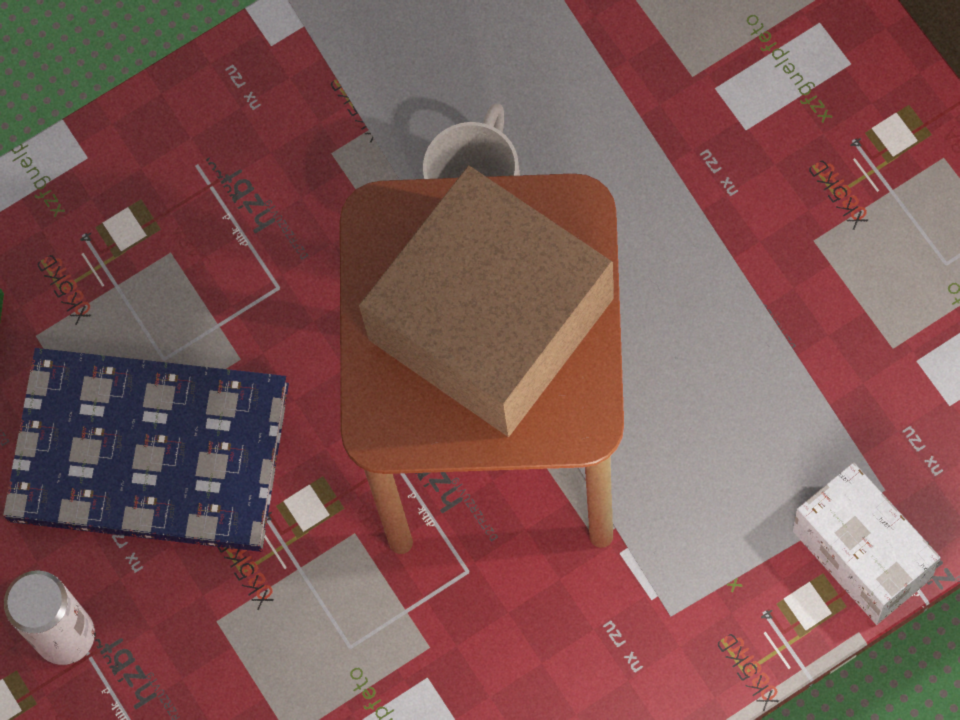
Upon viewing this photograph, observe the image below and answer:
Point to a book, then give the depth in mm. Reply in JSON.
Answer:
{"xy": [147, 449], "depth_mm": 2553}

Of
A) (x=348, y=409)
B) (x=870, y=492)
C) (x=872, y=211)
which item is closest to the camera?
(x=348, y=409)

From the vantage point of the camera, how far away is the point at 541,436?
7.321 ft

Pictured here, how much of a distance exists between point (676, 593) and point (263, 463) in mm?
376

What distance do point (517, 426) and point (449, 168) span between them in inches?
17.46

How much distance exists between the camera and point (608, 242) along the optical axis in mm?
2277

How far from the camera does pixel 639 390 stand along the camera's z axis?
2.567 metres

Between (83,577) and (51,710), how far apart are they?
119mm

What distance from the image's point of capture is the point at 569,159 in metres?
2.637

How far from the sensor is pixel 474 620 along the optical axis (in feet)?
8.246

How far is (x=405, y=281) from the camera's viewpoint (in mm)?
2184

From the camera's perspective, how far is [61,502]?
100.10 inches

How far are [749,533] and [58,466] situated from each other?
60.6 cm

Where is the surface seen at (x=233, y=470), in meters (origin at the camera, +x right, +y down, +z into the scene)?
(-0.215, 0.096, 2.543)

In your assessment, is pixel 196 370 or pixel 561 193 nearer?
pixel 561 193

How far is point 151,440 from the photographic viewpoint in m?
2.556

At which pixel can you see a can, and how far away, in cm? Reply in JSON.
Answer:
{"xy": [49, 617], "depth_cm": 239.6}

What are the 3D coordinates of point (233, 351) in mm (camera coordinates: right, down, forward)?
(-220, -8, 2600)

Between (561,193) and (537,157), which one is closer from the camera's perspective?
(561,193)
